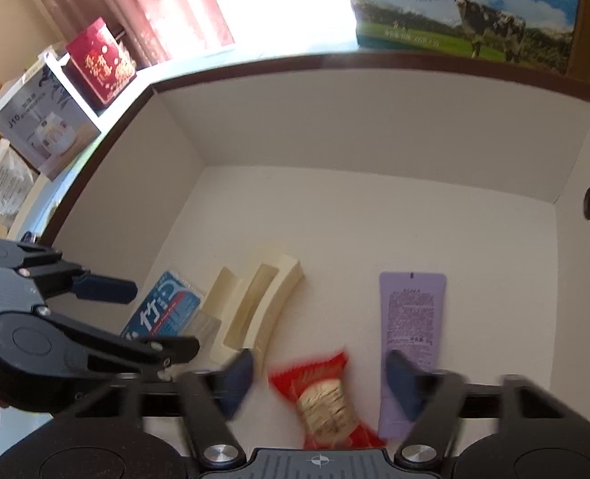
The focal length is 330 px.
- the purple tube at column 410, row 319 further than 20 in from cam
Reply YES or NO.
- NO
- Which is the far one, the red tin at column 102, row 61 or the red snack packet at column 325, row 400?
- The red tin lies farther out.
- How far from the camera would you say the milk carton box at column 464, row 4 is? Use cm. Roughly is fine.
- It's roughly 25 cm from the lens.
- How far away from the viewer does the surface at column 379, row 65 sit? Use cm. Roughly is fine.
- 18 cm, roughly.
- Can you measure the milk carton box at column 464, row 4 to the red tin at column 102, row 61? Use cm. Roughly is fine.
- roughly 61 cm
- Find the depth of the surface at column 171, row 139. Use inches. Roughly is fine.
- Close to 12 in.
